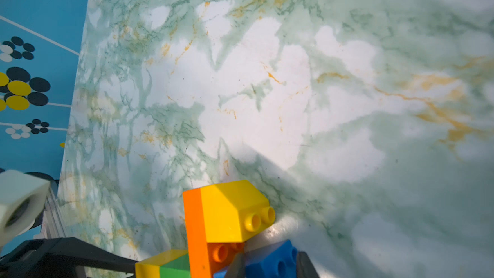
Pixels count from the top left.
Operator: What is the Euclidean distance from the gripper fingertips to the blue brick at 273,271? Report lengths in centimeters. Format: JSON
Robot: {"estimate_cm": 0.6}
